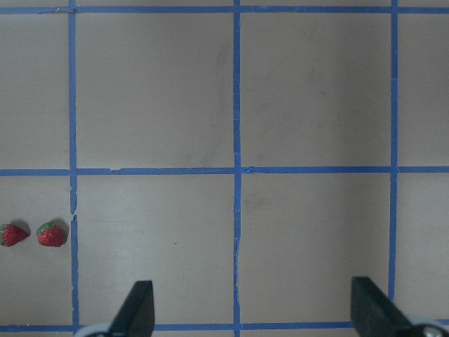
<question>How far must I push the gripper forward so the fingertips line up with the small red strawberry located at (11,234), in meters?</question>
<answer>The small red strawberry located at (11,234) is 0.292 meters ahead.</answer>
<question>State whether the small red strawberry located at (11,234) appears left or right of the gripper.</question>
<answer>The answer is left.</answer>
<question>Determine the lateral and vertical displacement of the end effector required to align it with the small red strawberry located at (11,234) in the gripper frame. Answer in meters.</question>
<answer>The in-plane displacement from the gripper axis to the small red strawberry located at (11,234) amounts to 0.320 meters to the left and 0.066 meters down.</answer>
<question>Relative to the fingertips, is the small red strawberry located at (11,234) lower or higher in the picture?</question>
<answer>In the picture, the small red strawberry located at (11,234) appears higher than the fingertips.</answer>
